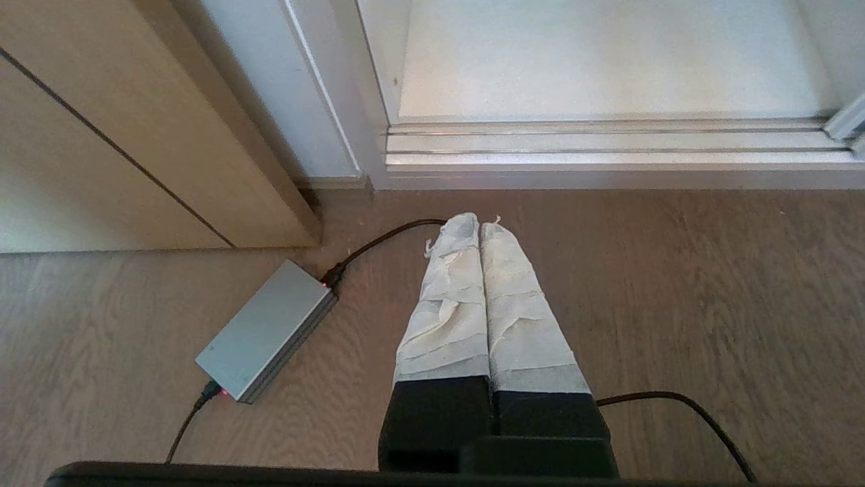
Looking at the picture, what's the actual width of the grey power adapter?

10.9 centimeters.

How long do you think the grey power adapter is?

20.4 centimeters.

